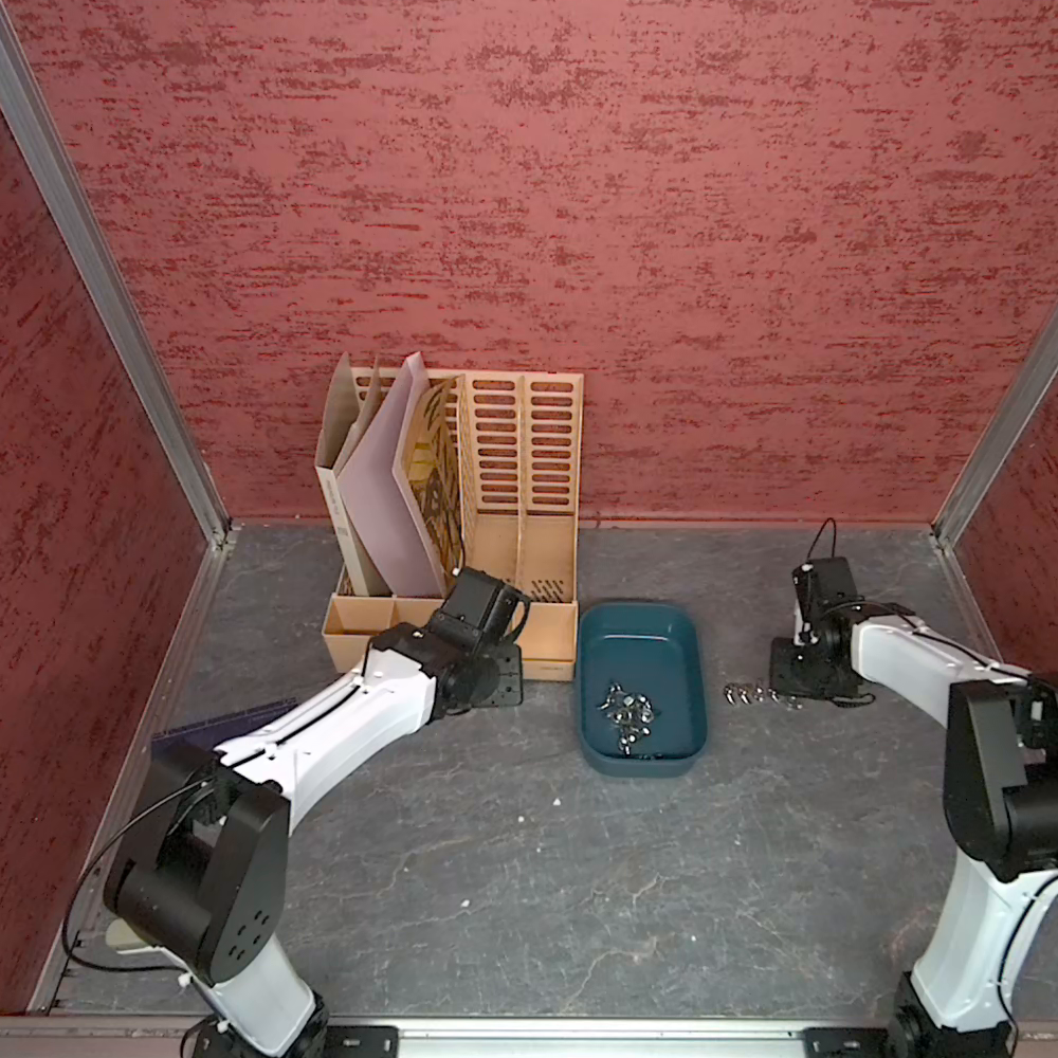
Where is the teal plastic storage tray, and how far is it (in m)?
(641, 667), 1.045 m
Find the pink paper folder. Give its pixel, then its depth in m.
(406, 557), 1.041 m
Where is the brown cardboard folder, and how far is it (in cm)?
(350, 397), 105.4 cm
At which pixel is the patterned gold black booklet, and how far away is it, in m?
(438, 451), 1.070 m
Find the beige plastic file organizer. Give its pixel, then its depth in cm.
(522, 430), 111.4 cm
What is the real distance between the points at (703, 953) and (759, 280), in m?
0.793
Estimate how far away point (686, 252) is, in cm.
91.5
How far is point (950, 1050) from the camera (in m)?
0.651
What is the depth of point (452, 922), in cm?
84.7
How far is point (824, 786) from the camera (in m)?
0.959
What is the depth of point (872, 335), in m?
1.010
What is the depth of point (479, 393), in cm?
106.7
